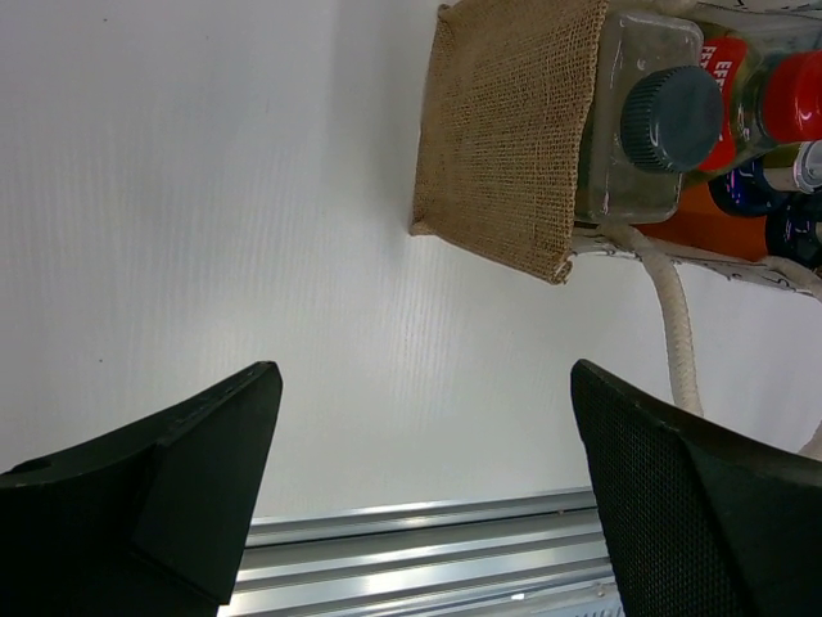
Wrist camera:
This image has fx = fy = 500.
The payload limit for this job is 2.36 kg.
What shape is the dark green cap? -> The dark green cap is round with a ridged edge.
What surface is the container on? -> A smooth white tabletop
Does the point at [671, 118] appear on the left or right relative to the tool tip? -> Compared with the jaws, the point at [671, 118] is off to the right.
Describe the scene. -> A woven brown fabric container with rope handles sits at the upper right of a plain white surface, holding several bottles with caps. Two dark gripper fingers reach in from the lower corners. Silvery metal rails run along the bottom edge.
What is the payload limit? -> 2.36 kg
